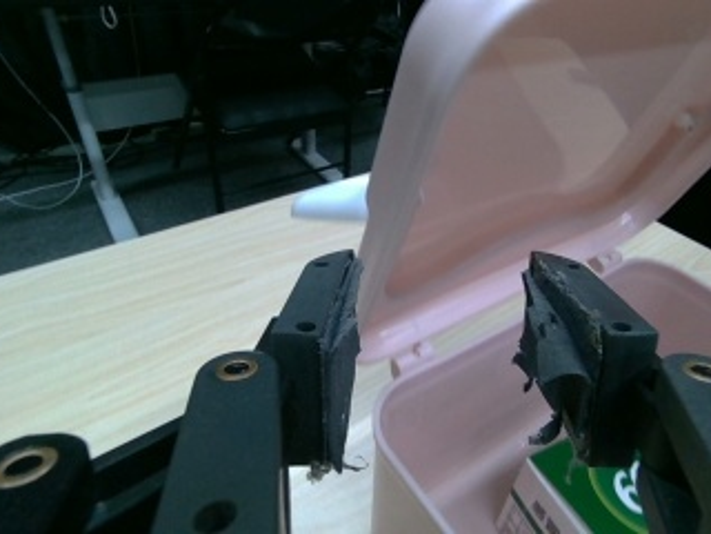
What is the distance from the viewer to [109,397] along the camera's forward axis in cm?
35.1

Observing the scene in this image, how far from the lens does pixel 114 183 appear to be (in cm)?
177.6

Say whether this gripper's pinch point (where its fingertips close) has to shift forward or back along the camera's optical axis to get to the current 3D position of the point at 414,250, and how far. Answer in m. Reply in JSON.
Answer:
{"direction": "forward", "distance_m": 0.082}

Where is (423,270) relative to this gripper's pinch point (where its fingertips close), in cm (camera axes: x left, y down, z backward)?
(-0.9, -0.6, -9.5)

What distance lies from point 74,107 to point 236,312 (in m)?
1.319

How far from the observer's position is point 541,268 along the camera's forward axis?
9.7 centimetres

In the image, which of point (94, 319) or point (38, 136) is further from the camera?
point (38, 136)

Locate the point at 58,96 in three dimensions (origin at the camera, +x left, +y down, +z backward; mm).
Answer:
(943, -544, -1630)

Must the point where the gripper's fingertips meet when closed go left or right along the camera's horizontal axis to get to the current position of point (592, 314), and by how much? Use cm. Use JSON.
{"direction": "right", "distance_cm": 1.8}

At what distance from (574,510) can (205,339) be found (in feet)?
0.955

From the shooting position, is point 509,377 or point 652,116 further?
point 509,377

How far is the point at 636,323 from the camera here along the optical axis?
0.236 ft

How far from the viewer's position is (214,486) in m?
0.051

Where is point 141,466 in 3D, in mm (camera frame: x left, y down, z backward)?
(28, 26, -66)

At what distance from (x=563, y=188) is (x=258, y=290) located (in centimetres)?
29.2

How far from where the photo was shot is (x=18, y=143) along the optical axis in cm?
176.8

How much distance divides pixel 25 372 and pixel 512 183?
36.4cm

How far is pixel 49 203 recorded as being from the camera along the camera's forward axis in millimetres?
1669

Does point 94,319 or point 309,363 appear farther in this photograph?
point 94,319

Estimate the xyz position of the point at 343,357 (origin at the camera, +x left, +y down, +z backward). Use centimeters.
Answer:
(0.2, 1.5, -8.2)

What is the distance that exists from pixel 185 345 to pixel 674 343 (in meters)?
0.348

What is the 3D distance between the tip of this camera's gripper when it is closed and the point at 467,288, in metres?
0.125

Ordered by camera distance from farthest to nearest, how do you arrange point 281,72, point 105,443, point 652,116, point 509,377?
point 281,72, point 105,443, point 509,377, point 652,116

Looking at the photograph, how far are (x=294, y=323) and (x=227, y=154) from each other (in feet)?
6.659

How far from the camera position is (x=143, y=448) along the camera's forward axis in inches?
2.59

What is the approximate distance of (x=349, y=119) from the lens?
1420 millimetres

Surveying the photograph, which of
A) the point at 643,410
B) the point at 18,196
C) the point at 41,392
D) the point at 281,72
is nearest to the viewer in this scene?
the point at 643,410
